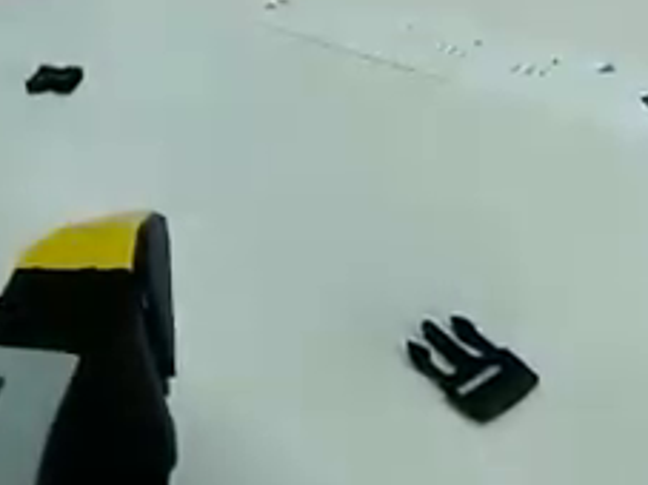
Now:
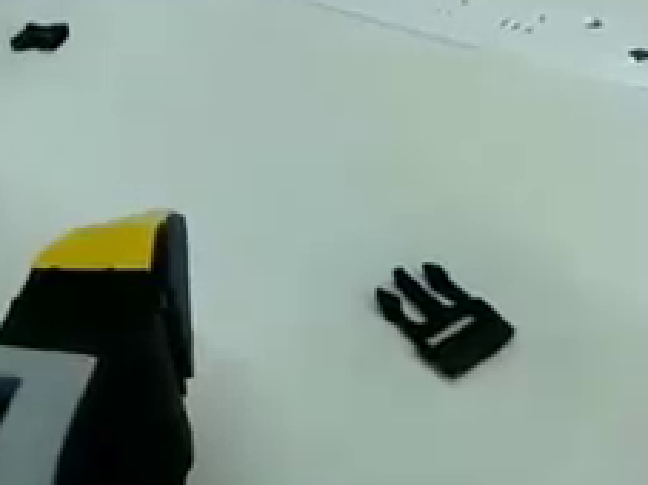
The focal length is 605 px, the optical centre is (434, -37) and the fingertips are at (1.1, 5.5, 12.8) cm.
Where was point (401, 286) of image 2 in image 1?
[429, 338]
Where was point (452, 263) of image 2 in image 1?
[475, 316]
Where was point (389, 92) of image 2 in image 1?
[406, 140]
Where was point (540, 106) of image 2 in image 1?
[555, 154]
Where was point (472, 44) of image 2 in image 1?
[484, 88]
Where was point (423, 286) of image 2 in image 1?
[452, 338]
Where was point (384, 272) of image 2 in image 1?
[413, 324]
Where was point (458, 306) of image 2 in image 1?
[485, 357]
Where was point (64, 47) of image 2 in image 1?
[77, 90]
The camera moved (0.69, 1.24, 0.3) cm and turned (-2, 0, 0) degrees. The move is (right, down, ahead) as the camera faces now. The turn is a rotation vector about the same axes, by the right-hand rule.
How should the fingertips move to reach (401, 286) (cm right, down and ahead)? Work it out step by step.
Match in image 1: (429, 338)
Lens distortion: too large to triangulate
Depth ≈ 14.3 cm
Right of the camera ≈ -0.9 cm
Down from the camera ≈ 8.5 cm
From the fingertips = (right, down, depth) − fingertips = (-0.9, 8.5, 14.3) − (1.1, 5.5, 12.8) = (-2.0, 3.0, 1.5) cm
Is that point where the fingertips would close? no
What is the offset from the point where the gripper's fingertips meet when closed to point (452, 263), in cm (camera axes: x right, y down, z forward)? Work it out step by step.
Match in image 1: (475, 316)
Lens distortion: too large to triangulate
Depth ≈ 15.6 cm
Right of the camera ≈ 0.5 cm
Down from the camera ≈ 8.5 cm
From the fingertips = (right, down, depth) − fingertips = (0.5, 8.5, 15.6) − (1.1, 5.5, 12.8) = (-0.6, 3.0, 2.8) cm
Is that point where the fingertips would close? no
